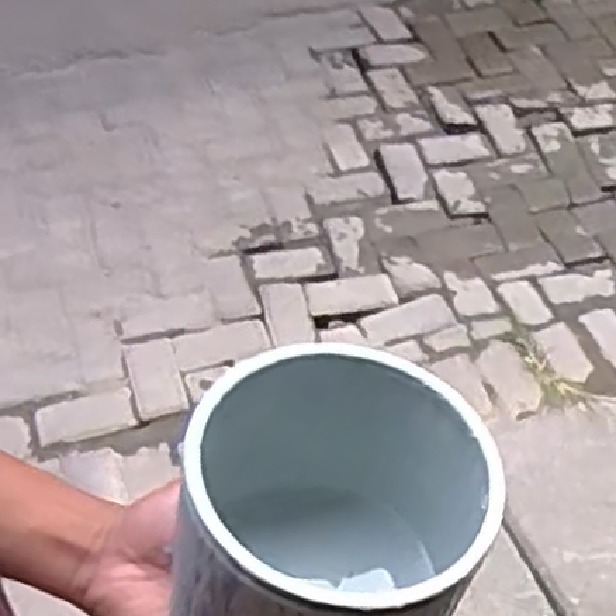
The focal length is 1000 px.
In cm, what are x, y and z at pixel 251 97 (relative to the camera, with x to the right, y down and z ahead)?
(-15.6, -57.8, 285.5)

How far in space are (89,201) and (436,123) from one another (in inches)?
37.40

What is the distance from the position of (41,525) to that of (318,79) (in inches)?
99.26

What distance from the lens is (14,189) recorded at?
2.588 meters

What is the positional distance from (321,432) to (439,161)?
224.5 cm

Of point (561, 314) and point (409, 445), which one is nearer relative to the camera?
point (409, 445)

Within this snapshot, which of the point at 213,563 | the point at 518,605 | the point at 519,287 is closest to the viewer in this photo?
the point at 213,563

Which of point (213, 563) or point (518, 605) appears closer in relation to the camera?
point (213, 563)

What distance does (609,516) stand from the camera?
6.255 ft

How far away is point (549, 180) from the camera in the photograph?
2603 mm

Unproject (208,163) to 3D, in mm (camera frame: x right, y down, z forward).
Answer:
(-258, -372, 2669)

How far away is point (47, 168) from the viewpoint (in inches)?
102.94

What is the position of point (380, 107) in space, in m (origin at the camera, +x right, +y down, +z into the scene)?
(0.200, -0.543, 2.806)

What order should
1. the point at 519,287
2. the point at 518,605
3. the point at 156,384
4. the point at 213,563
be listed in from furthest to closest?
the point at 519,287, the point at 156,384, the point at 518,605, the point at 213,563

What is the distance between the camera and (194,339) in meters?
2.218

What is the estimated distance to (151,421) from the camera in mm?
2126

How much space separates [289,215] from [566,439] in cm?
89.3

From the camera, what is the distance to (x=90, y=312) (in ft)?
7.512

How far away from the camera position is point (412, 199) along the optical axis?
2562 mm

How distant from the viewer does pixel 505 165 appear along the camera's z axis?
2617 mm

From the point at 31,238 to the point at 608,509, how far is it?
1484 millimetres

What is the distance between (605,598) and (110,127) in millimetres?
1723

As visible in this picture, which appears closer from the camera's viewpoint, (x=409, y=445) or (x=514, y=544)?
(x=409, y=445)
